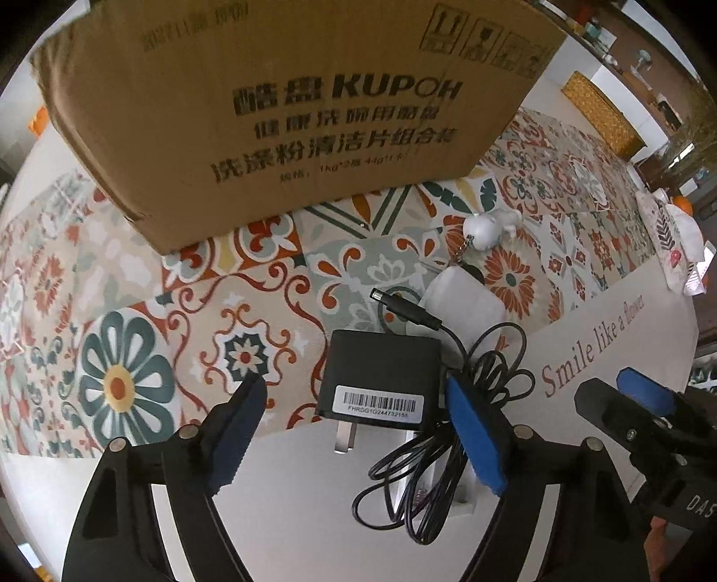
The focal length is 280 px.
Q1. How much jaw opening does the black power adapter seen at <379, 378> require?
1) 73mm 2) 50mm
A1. 2)

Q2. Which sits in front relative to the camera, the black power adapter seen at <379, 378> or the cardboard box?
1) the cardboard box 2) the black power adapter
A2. 1)

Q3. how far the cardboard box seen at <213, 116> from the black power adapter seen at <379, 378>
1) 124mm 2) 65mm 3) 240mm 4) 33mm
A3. 1)

